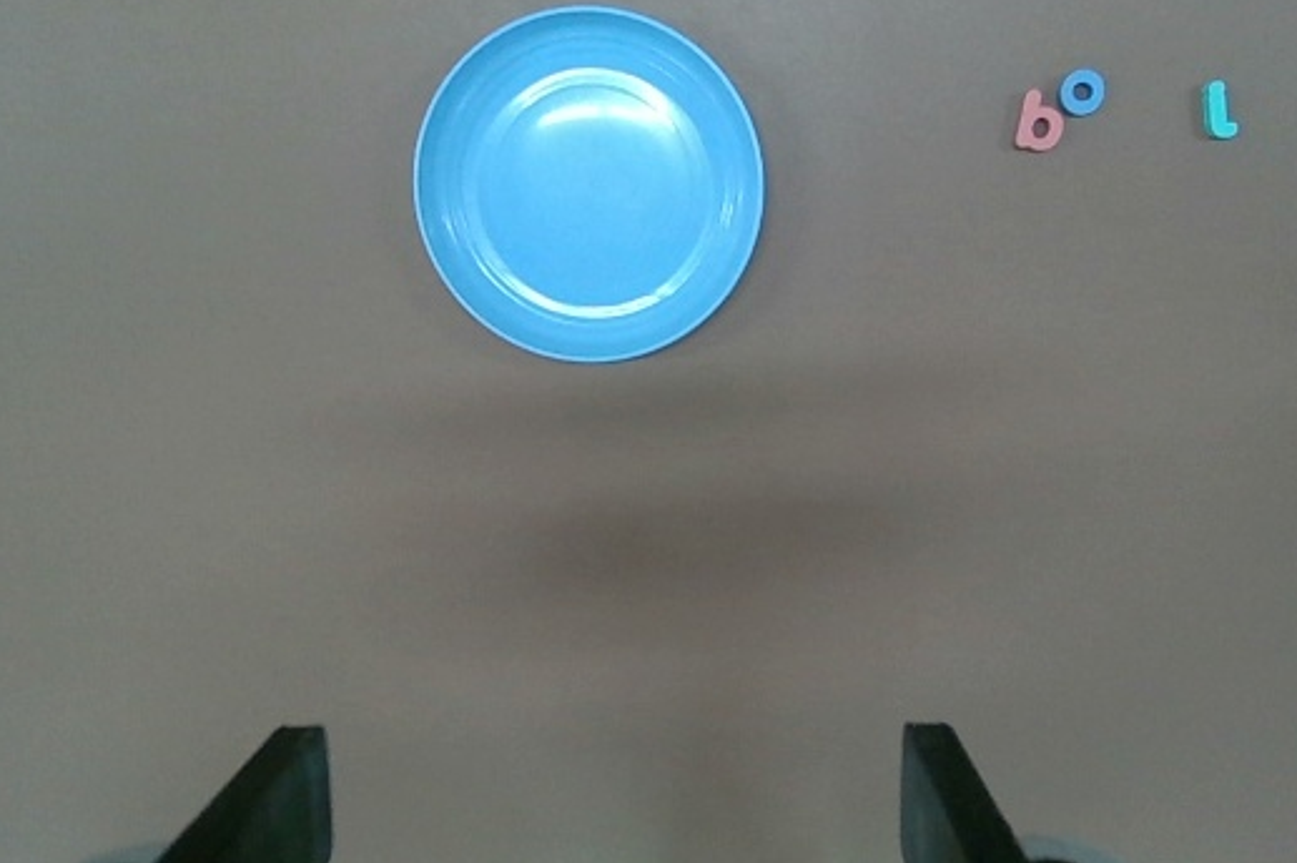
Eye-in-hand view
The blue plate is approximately 7.9in in width.
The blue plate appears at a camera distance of 22.2in.
